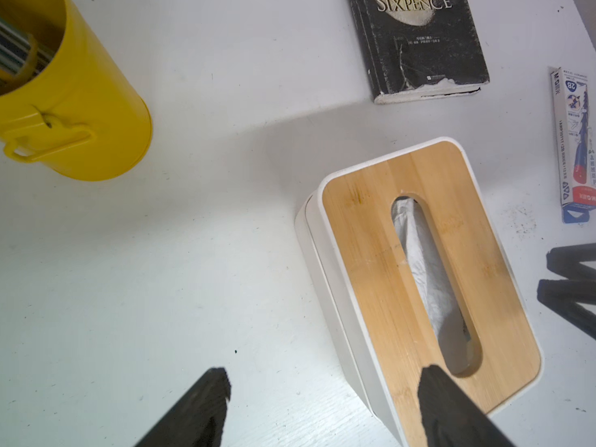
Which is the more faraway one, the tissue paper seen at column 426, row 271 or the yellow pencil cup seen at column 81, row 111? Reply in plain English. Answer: The tissue paper is farther.
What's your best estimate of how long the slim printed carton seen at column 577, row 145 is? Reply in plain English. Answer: I'd guess 19.7 cm.
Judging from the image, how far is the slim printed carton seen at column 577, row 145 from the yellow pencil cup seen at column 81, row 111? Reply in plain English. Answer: That's roughly 52.0 cm.
